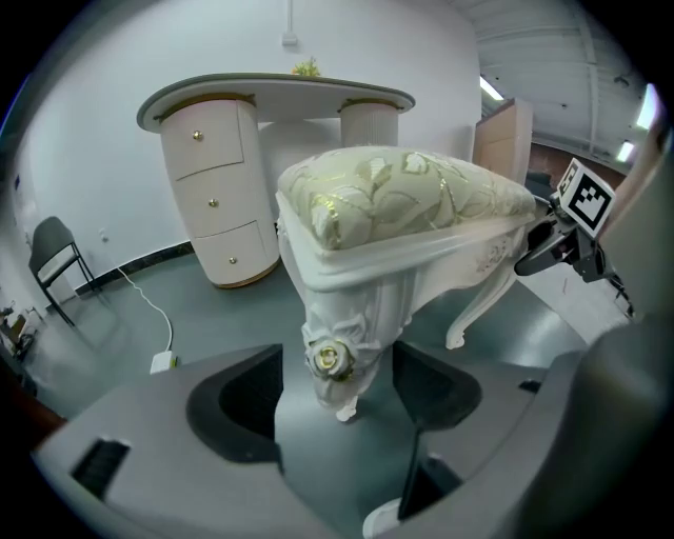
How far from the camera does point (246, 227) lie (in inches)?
21.29

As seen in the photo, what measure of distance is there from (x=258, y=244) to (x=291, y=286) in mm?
221

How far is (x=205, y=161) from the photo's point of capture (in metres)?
0.344

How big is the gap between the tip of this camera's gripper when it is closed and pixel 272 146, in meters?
1.087

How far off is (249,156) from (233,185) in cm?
12.4

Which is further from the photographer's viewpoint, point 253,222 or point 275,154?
point 275,154

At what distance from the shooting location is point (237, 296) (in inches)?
23.13

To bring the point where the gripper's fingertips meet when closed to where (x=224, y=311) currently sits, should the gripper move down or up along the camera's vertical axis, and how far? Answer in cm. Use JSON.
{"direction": "down", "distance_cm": 10.2}

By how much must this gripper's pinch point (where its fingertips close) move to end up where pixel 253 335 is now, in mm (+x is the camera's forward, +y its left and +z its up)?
(350, 284, -157)

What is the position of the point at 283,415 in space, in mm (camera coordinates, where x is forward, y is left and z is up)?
(289, 130, -345)

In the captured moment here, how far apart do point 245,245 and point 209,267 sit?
19.5 centimetres

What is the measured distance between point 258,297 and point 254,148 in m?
0.569

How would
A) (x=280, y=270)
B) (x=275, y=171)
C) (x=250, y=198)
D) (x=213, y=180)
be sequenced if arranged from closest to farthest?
(x=213, y=180), (x=250, y=198), (x=280, y=270), (x=275, y=171)

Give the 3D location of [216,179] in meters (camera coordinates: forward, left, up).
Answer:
(0.392, 0.389, 0.292)

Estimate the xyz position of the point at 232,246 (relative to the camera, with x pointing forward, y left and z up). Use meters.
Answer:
(0.529, 0.398, 0.090)

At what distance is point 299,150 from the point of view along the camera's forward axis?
813 mm

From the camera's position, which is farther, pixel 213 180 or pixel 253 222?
pixel 253 222

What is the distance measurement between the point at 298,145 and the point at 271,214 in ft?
1.689

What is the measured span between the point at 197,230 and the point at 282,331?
18.62 inches

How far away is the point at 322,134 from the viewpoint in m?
0.796

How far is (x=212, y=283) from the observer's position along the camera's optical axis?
648mm

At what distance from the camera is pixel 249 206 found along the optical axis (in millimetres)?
518

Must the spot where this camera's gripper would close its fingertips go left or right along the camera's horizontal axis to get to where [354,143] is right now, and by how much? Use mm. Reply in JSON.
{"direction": "right", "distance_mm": 62}

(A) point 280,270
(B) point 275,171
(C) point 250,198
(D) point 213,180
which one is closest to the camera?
(D) point 213,180

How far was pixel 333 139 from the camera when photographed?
2.736 feet

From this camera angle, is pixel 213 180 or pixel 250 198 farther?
pixel 250 198

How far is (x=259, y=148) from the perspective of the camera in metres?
0.498
